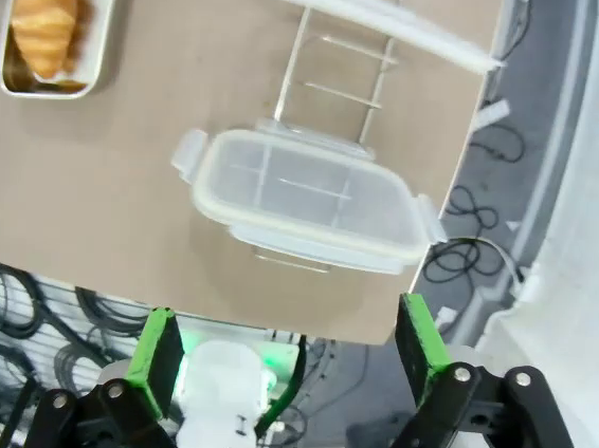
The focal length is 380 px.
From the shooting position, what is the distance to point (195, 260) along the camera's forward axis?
1.410ft

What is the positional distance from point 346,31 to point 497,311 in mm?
1529

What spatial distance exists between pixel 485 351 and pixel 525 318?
224 millimetres

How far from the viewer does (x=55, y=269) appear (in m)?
0.425

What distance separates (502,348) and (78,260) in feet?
5.002

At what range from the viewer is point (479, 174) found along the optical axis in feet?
4.461

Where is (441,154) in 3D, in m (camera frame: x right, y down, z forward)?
(0.158, -0.077, 0.405)

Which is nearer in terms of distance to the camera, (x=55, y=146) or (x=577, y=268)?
(x=55, y=146)

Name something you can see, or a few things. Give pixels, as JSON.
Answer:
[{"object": "clear lid", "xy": [309, 198]}, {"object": "wire rack", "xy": [330, 80]}]

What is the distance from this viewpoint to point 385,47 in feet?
1.185

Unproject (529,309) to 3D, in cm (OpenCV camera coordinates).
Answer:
(96.0, 35.3, 138.6)

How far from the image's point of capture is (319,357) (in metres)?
1.562

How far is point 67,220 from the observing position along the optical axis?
0.403 meters

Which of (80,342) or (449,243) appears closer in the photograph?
(80,342)

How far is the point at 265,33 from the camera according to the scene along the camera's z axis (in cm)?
35.0

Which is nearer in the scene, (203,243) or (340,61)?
(340,61)

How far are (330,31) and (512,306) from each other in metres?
1.511

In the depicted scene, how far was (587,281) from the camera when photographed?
3.605ft
